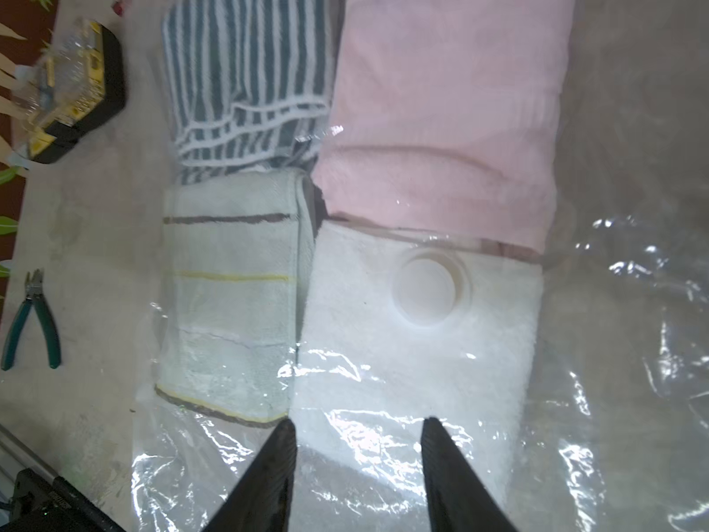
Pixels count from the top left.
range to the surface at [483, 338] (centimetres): 17.7
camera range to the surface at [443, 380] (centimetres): 18.4
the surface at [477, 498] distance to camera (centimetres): 6.4
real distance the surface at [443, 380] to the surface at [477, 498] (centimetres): 12.5
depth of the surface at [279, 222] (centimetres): 24.2
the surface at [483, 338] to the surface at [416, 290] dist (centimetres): 4.7
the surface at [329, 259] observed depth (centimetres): 21.9
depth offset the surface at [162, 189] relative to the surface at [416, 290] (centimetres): 16.1
